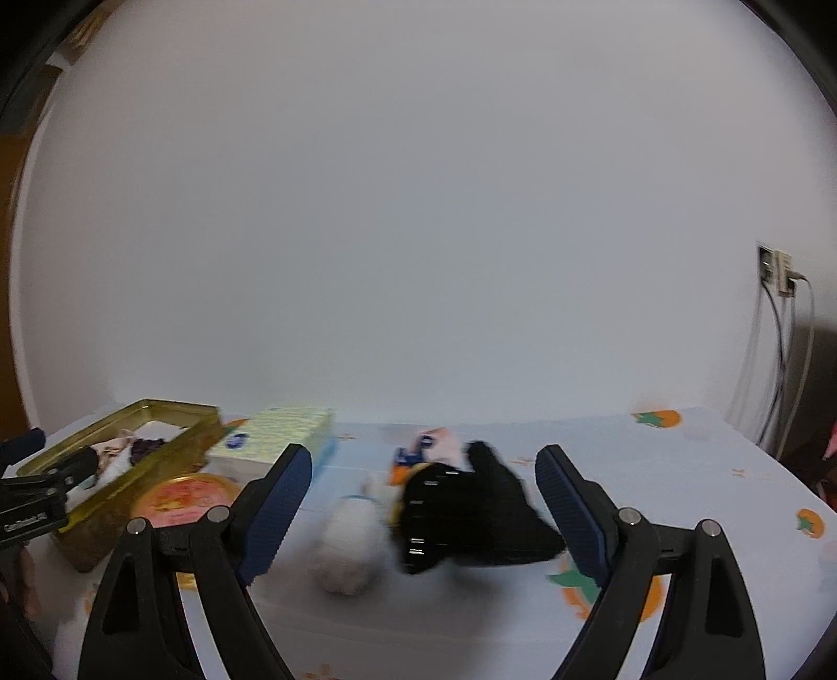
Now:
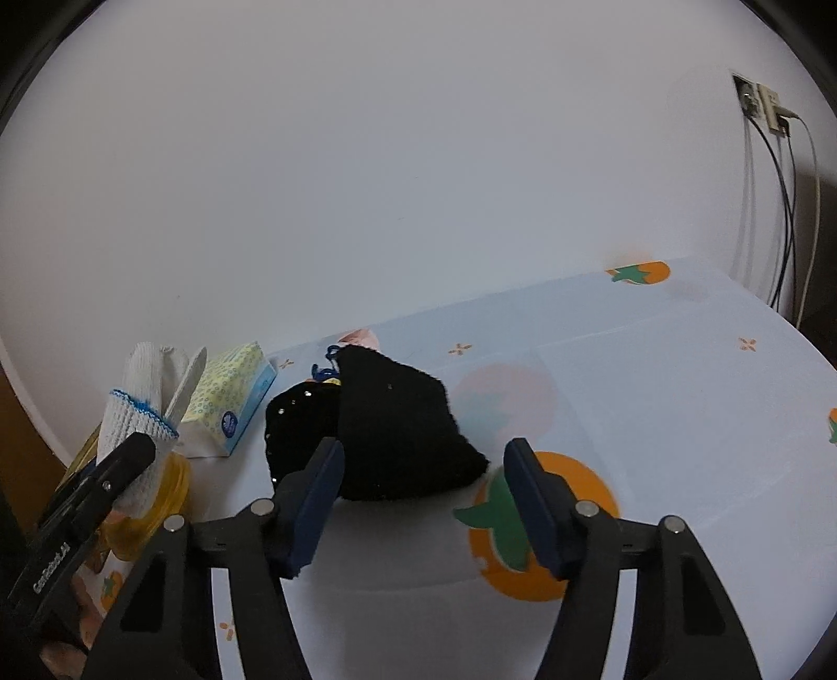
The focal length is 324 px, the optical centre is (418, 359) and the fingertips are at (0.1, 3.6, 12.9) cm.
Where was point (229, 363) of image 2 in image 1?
[307, 420]
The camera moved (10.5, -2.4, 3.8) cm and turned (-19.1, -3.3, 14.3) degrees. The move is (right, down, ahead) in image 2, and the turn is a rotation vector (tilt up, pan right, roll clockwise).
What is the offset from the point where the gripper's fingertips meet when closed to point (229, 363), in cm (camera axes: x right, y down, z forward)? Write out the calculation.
In image 1: (307, 420)
Lens distortion: too large to triangulate
Depth by eye: about 29.5 cm
Right of the camera: about -19.7 cm
Down from the camera: about 0.4 cm
From the fingertips = (right, down, depth) - fingertips = (-19.7, 0.4, 29.5) - (0.1, 3.6, 12.9) = (-19.8, -3.2, 16.6) cm
Is that point where the fingertips would close? no
